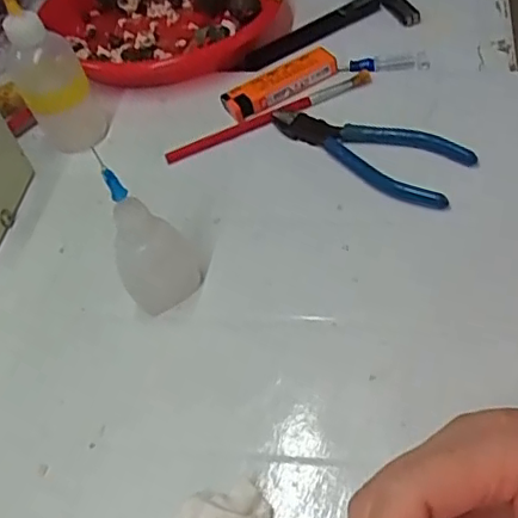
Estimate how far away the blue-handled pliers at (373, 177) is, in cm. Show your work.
Opposite edges: (276, 112), (475, 166)
Actual span across the view ≈ 12.2 cm
Span in pixels = √((475 − 276)² + (166 − 112)²) = 206 px
Focal length ≈ 670 px
Distance = focal length × actual span / span in pixels = 670 × 12.2 / 206 = 39.7 cm
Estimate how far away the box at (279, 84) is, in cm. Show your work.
Opposite edges: (226, 110), (334, 56)
Actual span across the view ≈ 8.1 cm
Span in pixels = √((334 − 226)² + (110 − 56)²) = 121 px
Distance = focal length × actual span / span in pixels = 670 × 8.1 / 121 = 44.9 cm
